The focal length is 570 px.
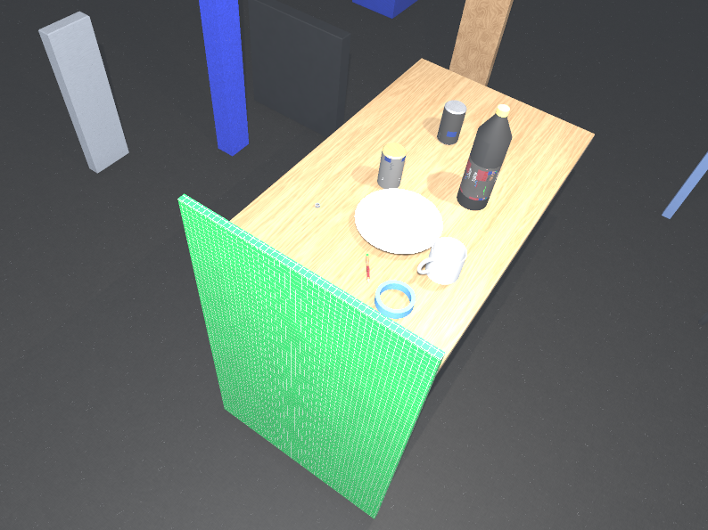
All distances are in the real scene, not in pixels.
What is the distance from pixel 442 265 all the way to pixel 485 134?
344mm

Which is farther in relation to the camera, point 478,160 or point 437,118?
point 437,118

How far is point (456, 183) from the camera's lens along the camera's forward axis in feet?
5.41

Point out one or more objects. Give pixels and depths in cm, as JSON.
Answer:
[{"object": "can", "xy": [451, 122], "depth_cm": 168.4}, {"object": "mug", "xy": [446, 254], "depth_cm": 145.4}]

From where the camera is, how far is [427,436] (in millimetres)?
2150

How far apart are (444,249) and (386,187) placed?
27.4 cm

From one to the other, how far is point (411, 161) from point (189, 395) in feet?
4.03

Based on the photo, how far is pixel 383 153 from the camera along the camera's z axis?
1523 millimetres

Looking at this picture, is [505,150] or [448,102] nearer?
[505,150]

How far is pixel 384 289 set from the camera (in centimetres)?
138.4

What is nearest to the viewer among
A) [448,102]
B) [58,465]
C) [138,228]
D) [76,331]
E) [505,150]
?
[505,150]

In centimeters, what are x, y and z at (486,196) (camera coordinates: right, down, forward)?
(36.1, -18.7, 155.1)

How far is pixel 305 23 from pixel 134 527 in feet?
7.42

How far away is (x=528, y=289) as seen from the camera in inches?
103.53

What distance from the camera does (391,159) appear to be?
151.6cm

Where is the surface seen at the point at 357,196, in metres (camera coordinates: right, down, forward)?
(0.009, -0.191, 1.583)

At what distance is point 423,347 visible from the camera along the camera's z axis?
3.575ft

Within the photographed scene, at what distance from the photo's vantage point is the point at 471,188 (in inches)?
60.26
